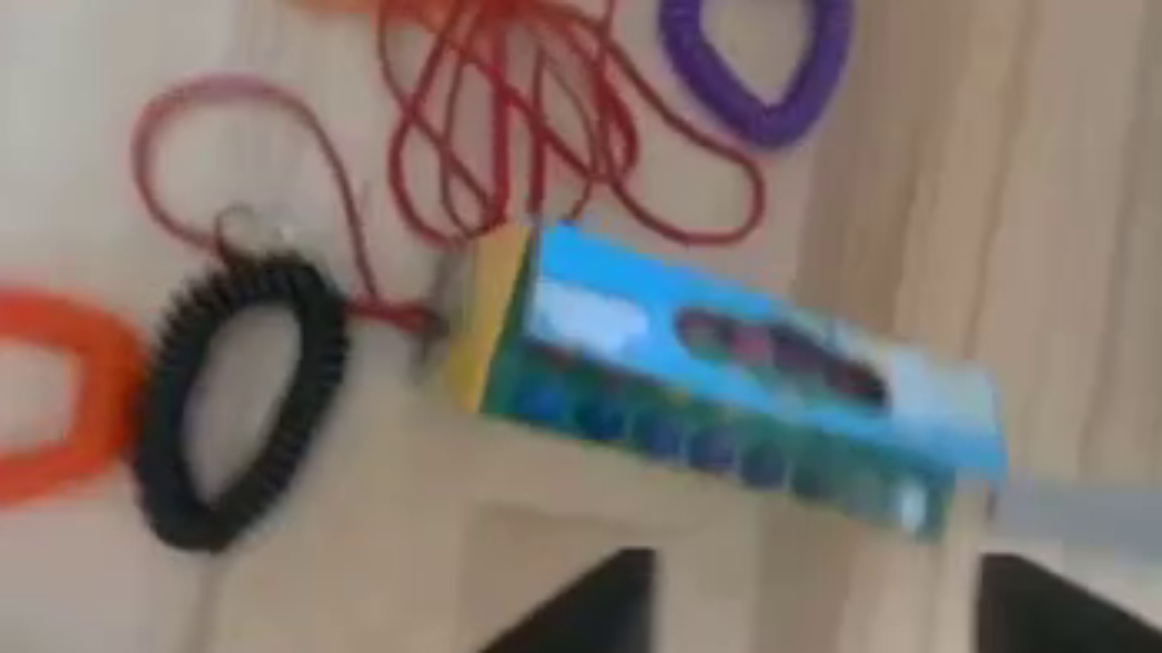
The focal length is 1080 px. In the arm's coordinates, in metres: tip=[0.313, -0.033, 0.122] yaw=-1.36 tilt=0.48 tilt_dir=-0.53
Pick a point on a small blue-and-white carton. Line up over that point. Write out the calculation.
Small blue-and-white carton: pixel (717, 374)
Where the gripper would land: (577, 485)
Offset right in the picture ~ -0.003 m
Offset up in the picture ~ 0.022 m
Picture right, in the arm's axes = (cos(yaw), sin(yaw)) = (cos(-1.36), sin(-1.36)) = (0.209, -0.978)
Picture up, in the arm's axes = (-sin(yaw), cos(yaw)) = (0.978, 0.209)
Move = offset right * picture right + offset up * picture up = -0.003 * (0.209, -0.978) + 0.022 * (0.978, 0.209) = (0.021, 0.008) m
Target = tip + move = (0.313, -0.033) + (0.021, 0.008) = (0.334, -0.025) m
Length of the move = sqrt(0.021**2 + 0.008**2) = 0.022 m
Lined up already (within 0.02 m)? 0.022 >= 0.02, so no
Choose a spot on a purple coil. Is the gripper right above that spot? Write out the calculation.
Purple coil: pixel (767, 18)
Where the gripper would land: (577, 485)
Offset right in the picture ~ 0.044 m
Offset up in the picture ~ 0.108 m
Picture right, in the arm's axes = (cos(yaw), sin(yaw)) = (cos(-1.36), sin(-1.36)) = (0.209, -0.978)
Picture up, in the arm's axes = (-sin(yaw), cos(yaw)) = (0.978, 0.209)
Move = offset right * picture right + offset up * picture up = 0.044 * (0.209, -0.978) + 0.108 * (0.978, 0.209) = (0.115, -0.020) m
Target = tip + move = (0.313, -0.033) + (0.115, -0.020) = (0.428, -0.053) m
Length of the move = sqrt(0.115**2 + (-0.020)**2) = 0.117 m
Lined up (within 0.02 m)? 0.117 >= 0.02, so no
